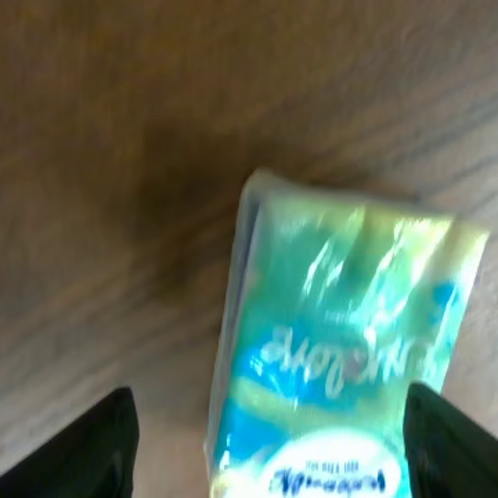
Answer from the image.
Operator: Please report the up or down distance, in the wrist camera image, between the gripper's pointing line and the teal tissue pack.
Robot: 2.6 cm up
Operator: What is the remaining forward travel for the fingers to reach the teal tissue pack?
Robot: 1.6 cm
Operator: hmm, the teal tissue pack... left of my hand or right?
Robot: right
